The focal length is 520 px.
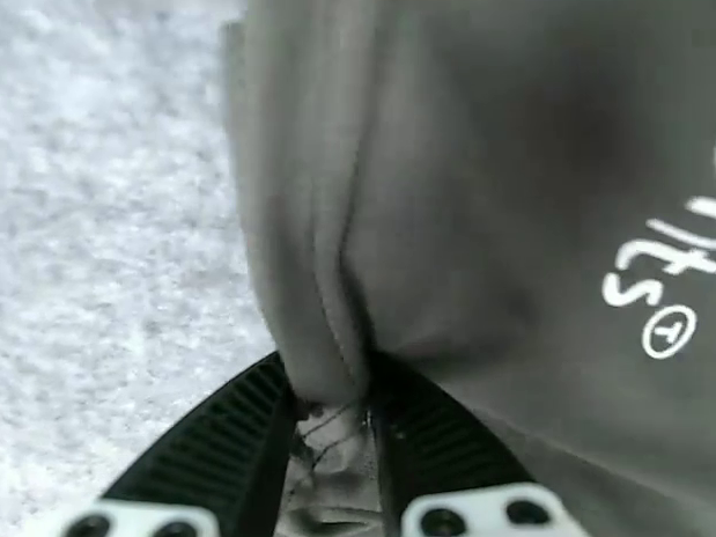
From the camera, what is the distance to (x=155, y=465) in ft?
0.278

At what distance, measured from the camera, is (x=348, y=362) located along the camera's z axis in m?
0.119

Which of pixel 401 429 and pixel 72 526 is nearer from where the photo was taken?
pixel 72 526

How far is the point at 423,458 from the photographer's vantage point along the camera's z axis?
0.289 ft

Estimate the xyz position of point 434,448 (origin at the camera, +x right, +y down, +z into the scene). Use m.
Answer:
(0.013, 0.031, 0.091)

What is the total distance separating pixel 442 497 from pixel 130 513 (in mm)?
44

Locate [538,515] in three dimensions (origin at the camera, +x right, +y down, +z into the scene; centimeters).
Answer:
(2.6, 3.5, 7.6)

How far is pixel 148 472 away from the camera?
8.3cm

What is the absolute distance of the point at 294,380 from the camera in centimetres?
11.6

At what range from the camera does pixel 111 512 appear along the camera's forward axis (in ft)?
0.242

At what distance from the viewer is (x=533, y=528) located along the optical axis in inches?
2.89

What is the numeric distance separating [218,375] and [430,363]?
0.180ft

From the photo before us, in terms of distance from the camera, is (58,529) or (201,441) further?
(201,441)

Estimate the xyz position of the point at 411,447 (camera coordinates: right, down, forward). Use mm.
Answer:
(9, 31, 91)

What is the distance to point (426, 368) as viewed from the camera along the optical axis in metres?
0.134

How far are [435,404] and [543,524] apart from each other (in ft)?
0.103

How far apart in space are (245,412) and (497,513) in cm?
4.8

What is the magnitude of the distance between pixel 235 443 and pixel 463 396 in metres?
0.068

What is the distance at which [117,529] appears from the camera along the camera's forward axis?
0.234 ft

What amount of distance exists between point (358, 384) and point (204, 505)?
49 millimetres
